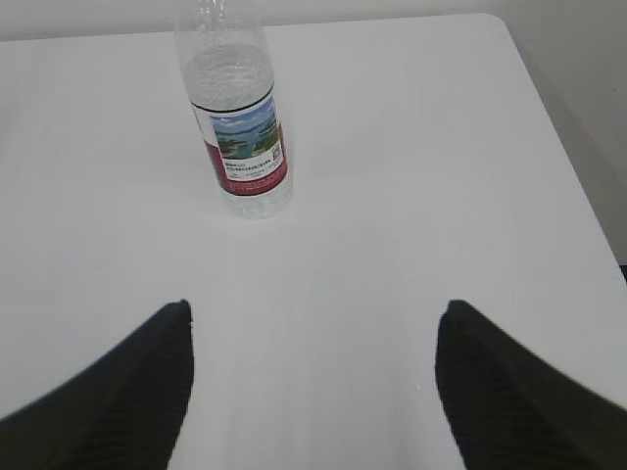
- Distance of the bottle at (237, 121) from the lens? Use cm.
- 33.5 cm
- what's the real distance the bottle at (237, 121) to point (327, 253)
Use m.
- 0.127 m
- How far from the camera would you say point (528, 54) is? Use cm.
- 66.3 cm
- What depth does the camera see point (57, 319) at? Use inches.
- 14.3 in
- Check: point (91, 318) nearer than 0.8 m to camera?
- yes
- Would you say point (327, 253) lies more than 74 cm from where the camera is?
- no
